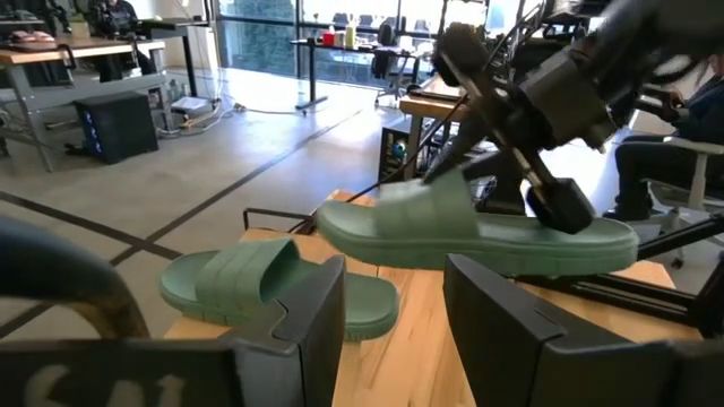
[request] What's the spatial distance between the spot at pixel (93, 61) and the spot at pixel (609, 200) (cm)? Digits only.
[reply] 450.4
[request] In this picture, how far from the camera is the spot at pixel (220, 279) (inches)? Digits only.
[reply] 14.8
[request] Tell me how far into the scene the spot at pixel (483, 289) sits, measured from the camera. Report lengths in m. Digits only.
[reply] 0.079
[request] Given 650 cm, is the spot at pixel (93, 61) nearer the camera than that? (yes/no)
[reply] Yes
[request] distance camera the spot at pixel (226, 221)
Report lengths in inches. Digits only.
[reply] 96.6
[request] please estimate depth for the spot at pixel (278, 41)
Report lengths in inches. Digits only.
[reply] 202.9
